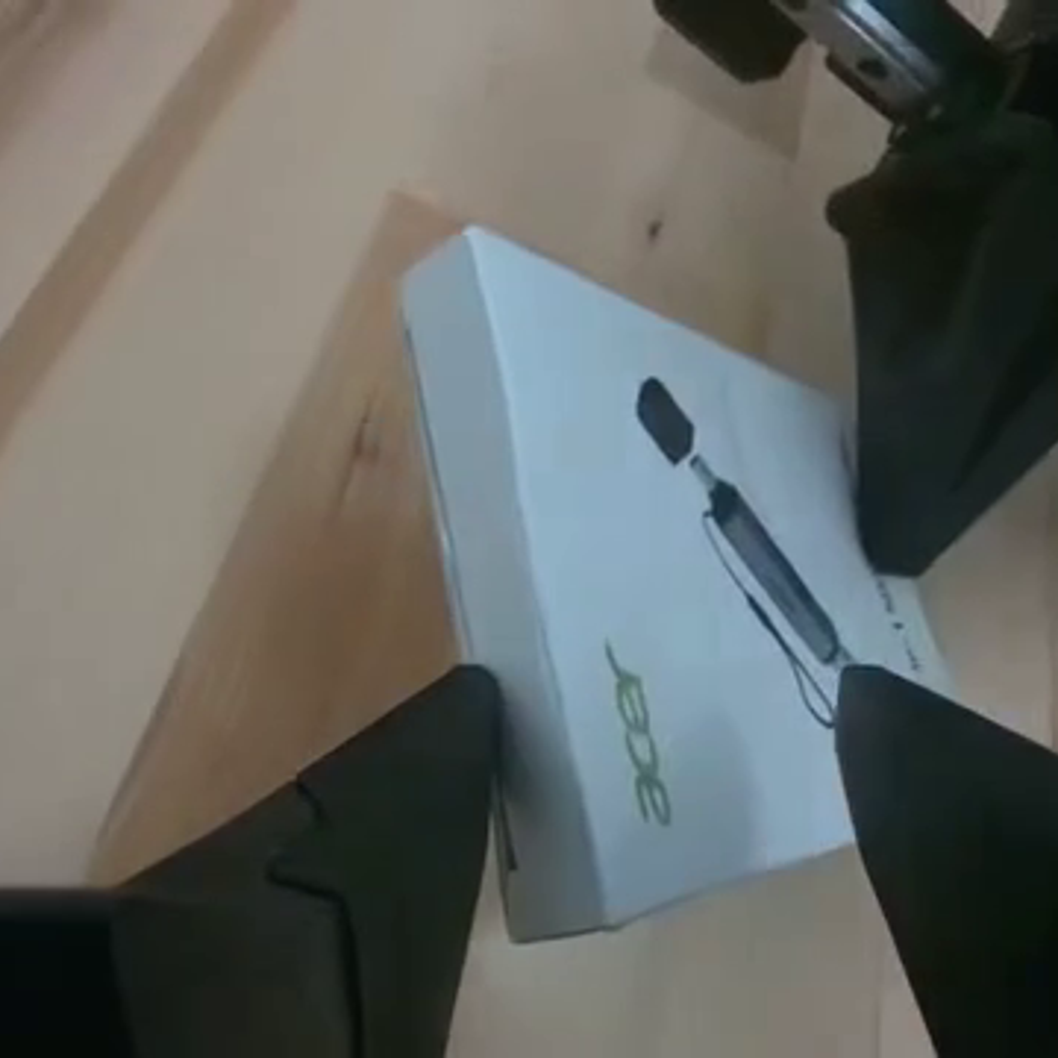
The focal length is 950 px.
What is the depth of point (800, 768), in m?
0.136
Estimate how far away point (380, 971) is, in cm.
6.5
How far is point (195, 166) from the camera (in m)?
0.178
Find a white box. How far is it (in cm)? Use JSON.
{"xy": [668, 745], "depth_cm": 11.3}
